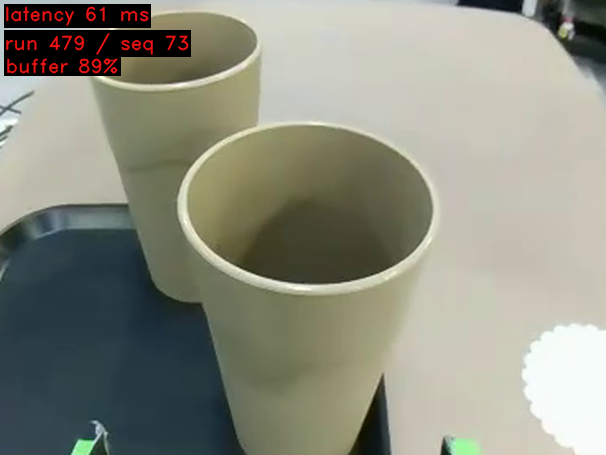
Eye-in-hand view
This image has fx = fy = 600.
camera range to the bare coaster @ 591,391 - 0.324 m
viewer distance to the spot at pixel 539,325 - 0.360 m
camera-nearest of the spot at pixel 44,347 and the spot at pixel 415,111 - the spot at pixel 44,347
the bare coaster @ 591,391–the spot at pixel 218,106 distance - 0.268 m
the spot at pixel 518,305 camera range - 0.371 m
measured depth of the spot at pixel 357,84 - 0.562 m
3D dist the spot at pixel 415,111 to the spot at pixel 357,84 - 0.065 m
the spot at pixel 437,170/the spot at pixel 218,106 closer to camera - the spot at pixel 218,106
